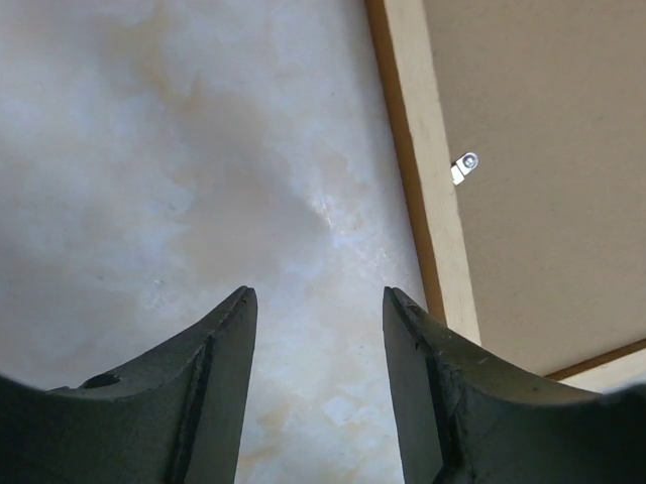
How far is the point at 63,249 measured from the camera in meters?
0.176

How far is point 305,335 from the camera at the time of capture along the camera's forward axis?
0.677 ft

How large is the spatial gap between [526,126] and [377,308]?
11.0 cm

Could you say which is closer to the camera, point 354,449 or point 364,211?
point 364,211

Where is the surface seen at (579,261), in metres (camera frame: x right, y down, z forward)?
(0.133, 0.010, 0.226)

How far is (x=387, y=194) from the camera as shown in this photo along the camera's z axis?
0.198 meters

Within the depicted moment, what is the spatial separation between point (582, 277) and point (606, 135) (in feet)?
0.239

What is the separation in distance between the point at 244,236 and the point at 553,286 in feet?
0.526

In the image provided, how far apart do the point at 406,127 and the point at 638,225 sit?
0.146 metres

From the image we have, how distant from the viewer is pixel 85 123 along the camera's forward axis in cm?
16.6

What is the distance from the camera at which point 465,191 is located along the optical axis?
8.00 inches

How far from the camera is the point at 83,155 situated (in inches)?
6.65

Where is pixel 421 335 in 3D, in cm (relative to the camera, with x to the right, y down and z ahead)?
(2.3, 2.2, 10.2)

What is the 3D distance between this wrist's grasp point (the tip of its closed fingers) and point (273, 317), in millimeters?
58

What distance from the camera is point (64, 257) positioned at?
0.176 m

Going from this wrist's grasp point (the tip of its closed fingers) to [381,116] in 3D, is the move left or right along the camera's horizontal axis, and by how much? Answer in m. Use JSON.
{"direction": "right", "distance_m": 0.026}

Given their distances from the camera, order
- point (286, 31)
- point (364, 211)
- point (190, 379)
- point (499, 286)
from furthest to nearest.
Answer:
point (499, 286)
point (364, 211)
point (286, 31)
point (190, 379)

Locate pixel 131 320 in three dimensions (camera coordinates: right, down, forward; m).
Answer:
(-0.083, 0.034, 0.188)

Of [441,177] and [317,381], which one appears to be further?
[317,381]

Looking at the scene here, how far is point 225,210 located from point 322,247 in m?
0.046

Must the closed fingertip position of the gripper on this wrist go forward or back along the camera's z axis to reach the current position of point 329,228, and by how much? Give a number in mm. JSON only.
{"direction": "forward", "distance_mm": 47}

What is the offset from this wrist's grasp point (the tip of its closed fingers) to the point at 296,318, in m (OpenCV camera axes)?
(-0.011, 0.016, 0.054)

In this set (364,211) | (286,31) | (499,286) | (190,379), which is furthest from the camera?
(499,286)

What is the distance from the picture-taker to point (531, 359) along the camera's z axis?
0.766 ft

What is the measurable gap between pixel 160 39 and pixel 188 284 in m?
0.099

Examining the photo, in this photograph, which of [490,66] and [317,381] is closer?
[490,66]

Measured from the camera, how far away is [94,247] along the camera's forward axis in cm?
17.8
